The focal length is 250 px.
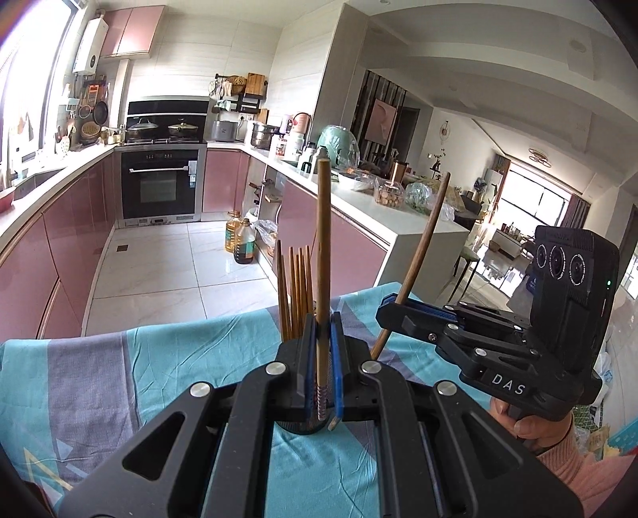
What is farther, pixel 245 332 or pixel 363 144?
pixel 363 144

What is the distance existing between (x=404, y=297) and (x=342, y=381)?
92 millimetres

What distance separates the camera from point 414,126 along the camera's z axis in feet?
12.24

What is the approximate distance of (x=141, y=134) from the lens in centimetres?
152.8

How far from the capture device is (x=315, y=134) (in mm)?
1610

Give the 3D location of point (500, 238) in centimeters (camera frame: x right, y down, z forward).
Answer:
(332.9, -36.3, 367.1)

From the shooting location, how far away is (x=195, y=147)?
5.729 feet

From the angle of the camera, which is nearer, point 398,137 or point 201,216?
point 201,216

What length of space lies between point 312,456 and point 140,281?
5.170ft

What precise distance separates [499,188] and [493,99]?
3.91 m

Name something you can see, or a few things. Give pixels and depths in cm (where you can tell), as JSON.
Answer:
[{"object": "teal-and-grey tablecloth", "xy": [167, 358], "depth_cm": 27.3}, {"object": "light brown chopstick", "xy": [322, 247]}]

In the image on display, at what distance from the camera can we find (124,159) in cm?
142.6

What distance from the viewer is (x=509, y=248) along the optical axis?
3.54 metres

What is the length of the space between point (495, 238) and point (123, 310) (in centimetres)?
520.7

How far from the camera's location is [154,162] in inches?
63.05

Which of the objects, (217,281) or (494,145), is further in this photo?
(494,145)

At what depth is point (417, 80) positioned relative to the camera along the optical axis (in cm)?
277.2

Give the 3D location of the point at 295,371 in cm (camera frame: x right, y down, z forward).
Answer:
(-0.9, 3.9, 7.8)
